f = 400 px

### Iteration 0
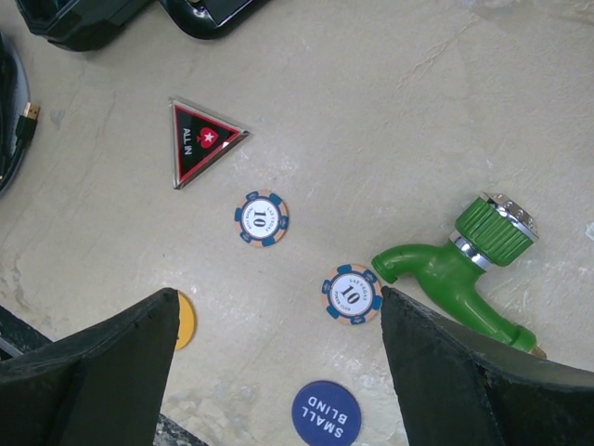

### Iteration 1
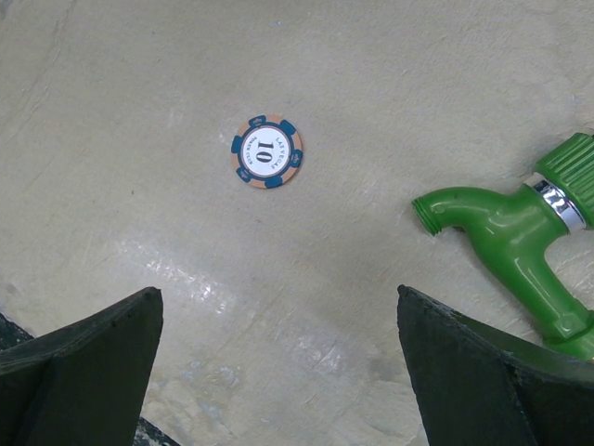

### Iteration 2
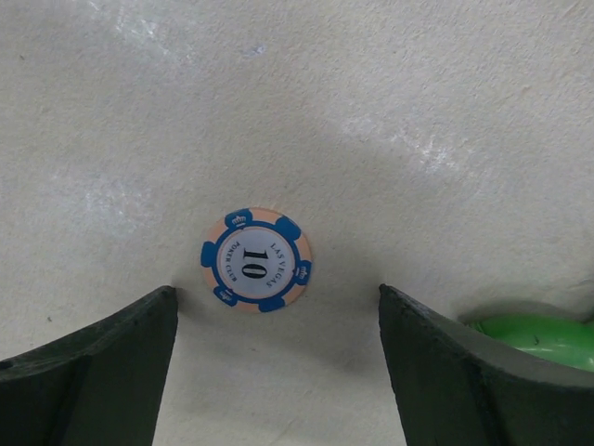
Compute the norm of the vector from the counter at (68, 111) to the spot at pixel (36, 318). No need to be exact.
Roughly 8 cm
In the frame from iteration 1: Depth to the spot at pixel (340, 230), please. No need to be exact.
Roughly 21 cm
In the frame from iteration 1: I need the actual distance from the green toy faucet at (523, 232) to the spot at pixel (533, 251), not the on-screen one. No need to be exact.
Roughly 1 cm
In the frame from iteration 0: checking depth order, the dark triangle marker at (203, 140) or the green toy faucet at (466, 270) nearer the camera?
The green toy faucet
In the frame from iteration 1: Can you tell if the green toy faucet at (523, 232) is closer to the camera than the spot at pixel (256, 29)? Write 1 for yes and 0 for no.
1
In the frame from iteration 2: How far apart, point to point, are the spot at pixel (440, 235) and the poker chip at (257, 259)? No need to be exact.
Roughly 7 cm
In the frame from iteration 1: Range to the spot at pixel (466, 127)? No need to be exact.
Roughly 20 cm
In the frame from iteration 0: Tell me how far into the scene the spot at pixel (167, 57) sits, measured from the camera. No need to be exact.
Roughly 31 cm
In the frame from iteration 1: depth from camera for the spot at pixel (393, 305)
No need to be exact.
Roughly 21 cm
